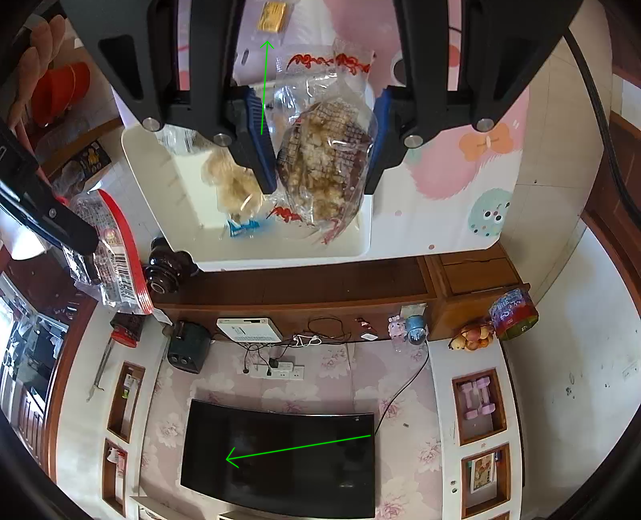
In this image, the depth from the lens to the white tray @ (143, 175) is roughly 10.6 in.
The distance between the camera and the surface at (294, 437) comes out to 38.6 in.
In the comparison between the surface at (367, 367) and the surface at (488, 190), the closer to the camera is the surface at (488, 190).
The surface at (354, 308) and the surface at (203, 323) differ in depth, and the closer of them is the surface at (354, 308).
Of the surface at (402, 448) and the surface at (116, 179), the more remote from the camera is the surface at (116, 179).
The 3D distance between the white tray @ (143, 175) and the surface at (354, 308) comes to 40.8 in.
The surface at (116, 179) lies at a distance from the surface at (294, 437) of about 68.5 in.
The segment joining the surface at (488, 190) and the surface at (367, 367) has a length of 47.5 in.
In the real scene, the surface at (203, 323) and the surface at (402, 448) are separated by 52.7 in, point to point.
